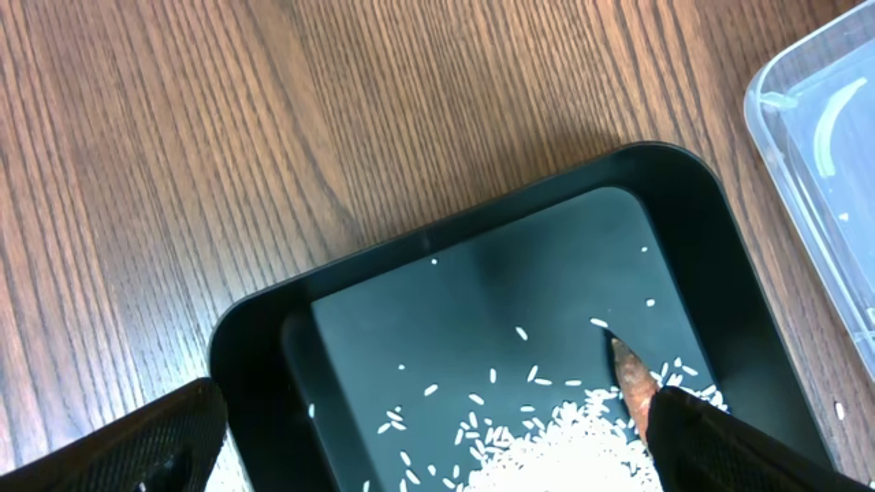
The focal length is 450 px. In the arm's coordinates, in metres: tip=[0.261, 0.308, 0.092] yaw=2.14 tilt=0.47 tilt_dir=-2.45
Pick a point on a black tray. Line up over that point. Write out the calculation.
Black tray: pixel (451, 293)
Going straight down, the gripper lands at: (450, 329)
Offset right in the picture: about 0.001 m
Offset up in the picture: about 0.016 m
Picture right, in the arm's axes = (cos(yaw), sin(yaw)) = (cos(2.14), sin(2.14)) = (-0.539, 0.842)
Picture up, in the arm's axes = (-sin(yaw), cos(yaw)) = (-0.842, -0.539)
Move = offset right * picture right + offset up * picture up = 0.001 * (-0.539, 0.842) + 0.016 * (-0.842, -0.539) = (-0.014, -0.008) m
Goal = tip + move = (0.261, 0.308) + (-0.014, -0.008) = (0.247, 0.300) m
Distance to move = sqrt((-0.014)^2 + (-0.008)^2) = 0.016 m
Lined up already (within 0.02 m)? 0.016 < 0.02, so yes
